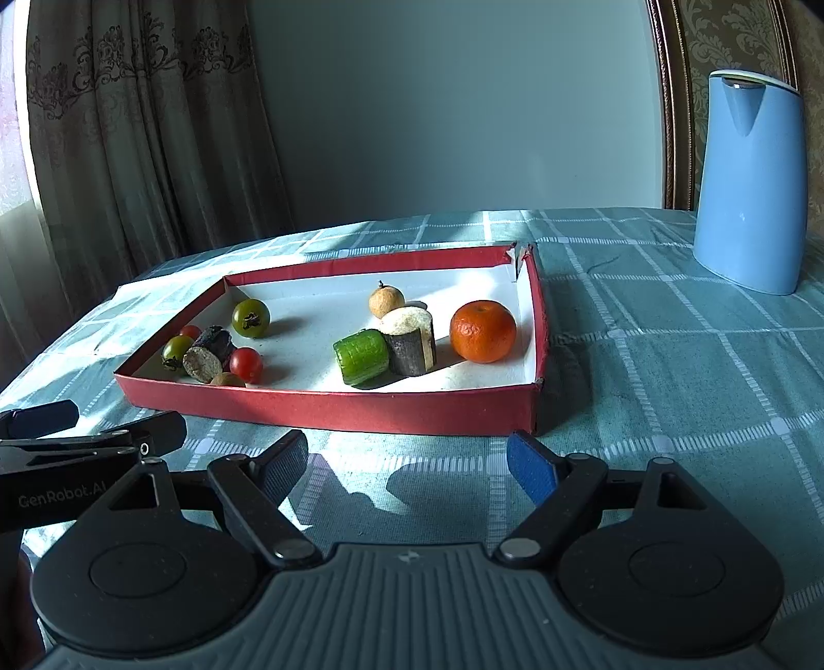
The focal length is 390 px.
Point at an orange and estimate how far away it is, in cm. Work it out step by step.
Location: (482, 329)
Edges: (449, 331), (516, 331)
Span in pixels = 516 - 449 = 67 px
Actual span ≈ 4.2 cm
Depth = focal length × actual span / span in pixels = 390 × 4.2 / 67 = 24.4 cm
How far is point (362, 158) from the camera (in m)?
1.11
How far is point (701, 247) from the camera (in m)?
0.34
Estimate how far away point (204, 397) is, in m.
0.22
